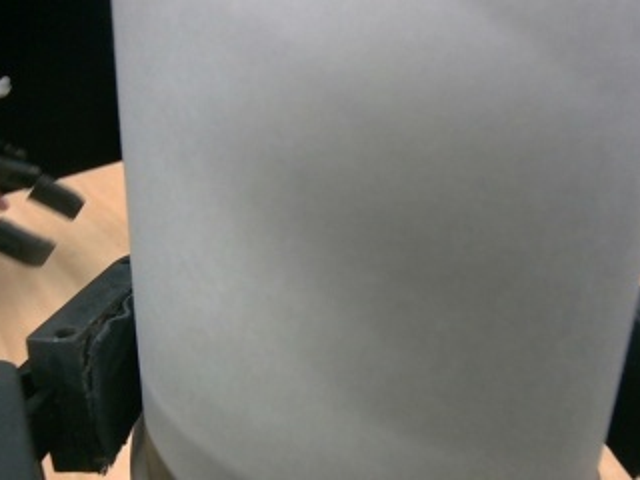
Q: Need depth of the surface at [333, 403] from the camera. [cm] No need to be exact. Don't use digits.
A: Five centimetres.
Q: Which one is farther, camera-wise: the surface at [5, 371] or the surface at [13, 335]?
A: The surface at [13, 335].
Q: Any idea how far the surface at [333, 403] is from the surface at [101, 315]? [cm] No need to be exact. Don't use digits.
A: Four centimetres.
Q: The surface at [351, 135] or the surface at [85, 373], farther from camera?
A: The surface at [85, 373].
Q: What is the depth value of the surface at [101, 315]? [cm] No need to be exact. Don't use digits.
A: Seven centimetres.
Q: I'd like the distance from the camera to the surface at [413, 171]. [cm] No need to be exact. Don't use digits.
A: Four centimetres.
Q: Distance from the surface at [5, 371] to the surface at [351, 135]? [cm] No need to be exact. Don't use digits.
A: Six centimetres.
